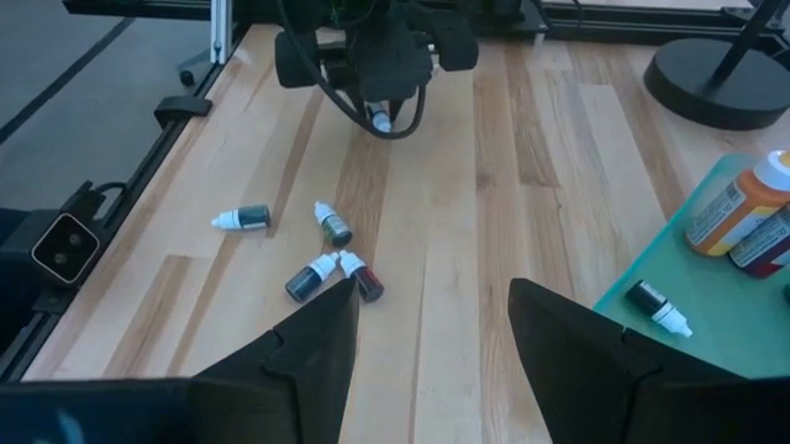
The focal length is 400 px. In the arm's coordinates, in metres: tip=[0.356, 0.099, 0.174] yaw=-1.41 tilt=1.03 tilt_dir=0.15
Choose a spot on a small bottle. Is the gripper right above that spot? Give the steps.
Small bottle: at (756, 195)
Where the gripper would land: (404, 437)
Offset right in the picture ≈ 0.252 m
Offset up in the picture ≈ 0.144 m
Picture right, in the arm's axes = (cos(yaw), sin(yaw)) = (cos(-1.41), sin(-1.41)) = (0.160, -0.987)
Picture up, in the arm's axes = (-sin(yaw), cos(yaw)) = (0.987, 0.160)
Move = offset right · picture right + offset up · picture up = 0.252 · (0.160, -0.987) + 0.144 · (0.987, 0.160) = (0.182, -0.226) m
New position = tip + move = (0.356, 0.099) + (0.182, -0.226) = (0.538, -0.127) m
Length of the move = √(0.182² + (-0.226)²) = 0.290 m
Lined up (within 0.02 m)? 0.290 ≥ 0.02, so no
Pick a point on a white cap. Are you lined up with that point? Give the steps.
White cap: at (325, 264)
Where the gripper would land: (404, 437)
Offset right in the picture ≈ -0.063 m
Offset up in the picture ≈ 0.121 m
Picture right, in the arm's axes = (cos(yaw), sin(yaw)) = (cos(-1.41), sin(-1.41)) = (0.160, -0.987)
Picture up, in the arm's axes = (-sin(yaw), cos(yaw)) = (0.987, 0.160)
Move = offset right · picture right + offset up · picture up = -0.063 · (0.160, -0.987) + 0.121 · (0.987, 0.160) = (0.109, 0.082) m
New position = tip + move = (0.356, 0.099) + (0.109, 0.082) = (0.465, 0.181) m
Length of the move = √(0.109² + 0.082²) = 0.136 m
Lined up (within 0.02 m)? 0.136 ≥ 0.02, so no
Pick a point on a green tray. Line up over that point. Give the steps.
Green tray: at (733, 306)
Where the gripper would land: (404, 437)
Offset right in the picture ≈ 0.261 m
Offset up in the picture ≈ 0.093 m
Picture right, in the arm's axes = (cos(yaw), sin(yaw)) = (cos(-1.41), sin(-1.41)) = (0.160, -0.987)
Picture up, in the arm's axes = (-sin(yaw), cos(yaw)) = (0.987, 0.160)
Move = offset right · picture right + offset up · picture up = 0.261 · (0.160, -0.987) + 0.093 · (0.987, 0.160) = (0.134, -0.243) m
New position = tip + move = (0.356, 0.099) + (0.134, -0.243) = (0.490, -0.144) m
Length of the move = √(0.134² + (-0.243)²) = 0.277 m
Lined up already (within 0.02 m)? 0.277 ≥ 0.02, so no
